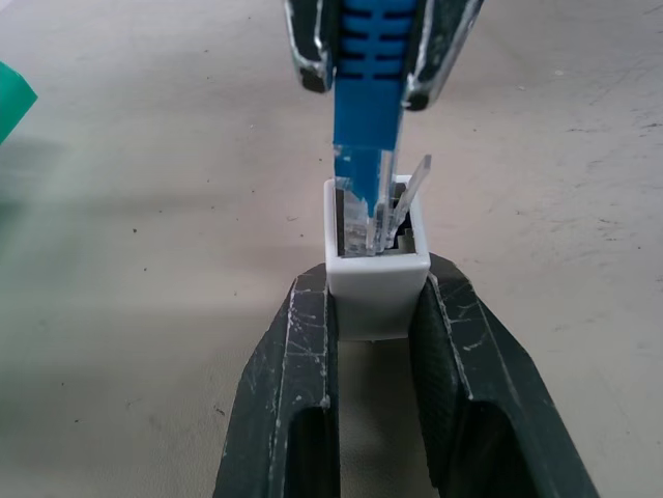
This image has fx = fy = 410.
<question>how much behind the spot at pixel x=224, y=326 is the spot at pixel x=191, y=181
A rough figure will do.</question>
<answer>Approx. 3 centimetres.</answer>
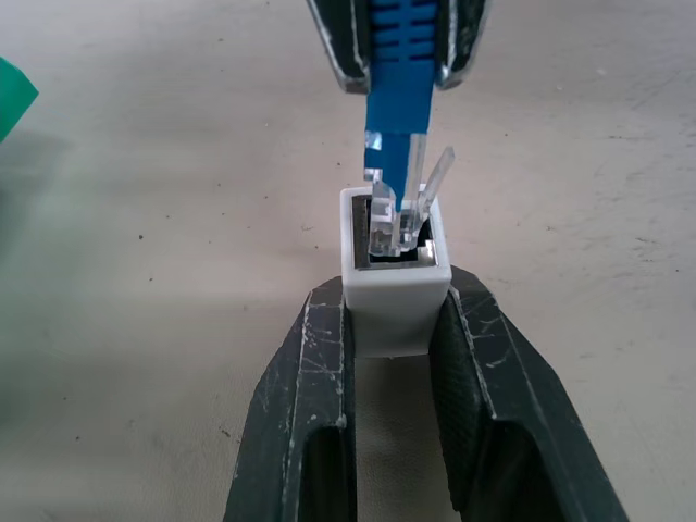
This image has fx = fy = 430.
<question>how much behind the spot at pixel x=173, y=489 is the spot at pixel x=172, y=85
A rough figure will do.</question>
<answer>Approx. 6 centimetres.</answer>
